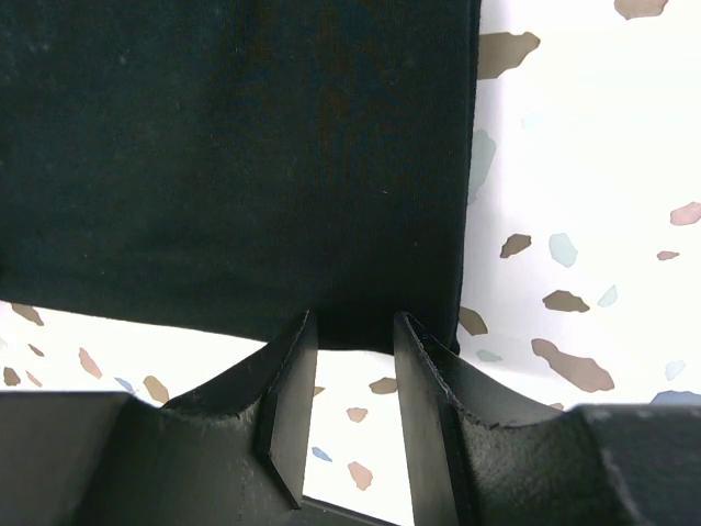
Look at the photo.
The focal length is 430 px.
Q1. How far is the point at <88, 228> from me, looking through this camera (inches)? Leave out the unit.
A1. 6.9

Q2. Measure how far the point at <658, 387> and the point at <89, 159> are from each other. Answer in inches. Leave out the unit.
A2. 8.4

Q3. Who's closer to the camera, the point at <484, 216> or the point at <89, 159>?
A3. point at <484, 216>

Q4. Can you tell if the point at <572, 37> is closer to the camera than the point at <229, 208>? (Y/N)
A4. Y

